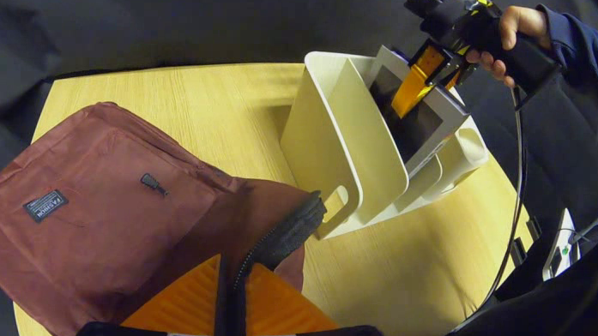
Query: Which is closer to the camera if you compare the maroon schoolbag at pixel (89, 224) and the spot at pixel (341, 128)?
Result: Looks like the maroon schoolbag at pixel (89, 224).
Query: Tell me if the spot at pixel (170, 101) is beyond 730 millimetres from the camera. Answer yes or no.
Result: no
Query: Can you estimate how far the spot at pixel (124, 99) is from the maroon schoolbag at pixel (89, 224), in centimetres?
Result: Around 35.2 centimetres, point to point.
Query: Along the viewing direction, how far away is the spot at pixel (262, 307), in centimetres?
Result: About 9.7 centimetres.
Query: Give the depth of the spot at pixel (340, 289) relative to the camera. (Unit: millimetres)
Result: It's 367 millimetres away.
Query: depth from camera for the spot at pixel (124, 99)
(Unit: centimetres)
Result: Around 46.2 centimetres.
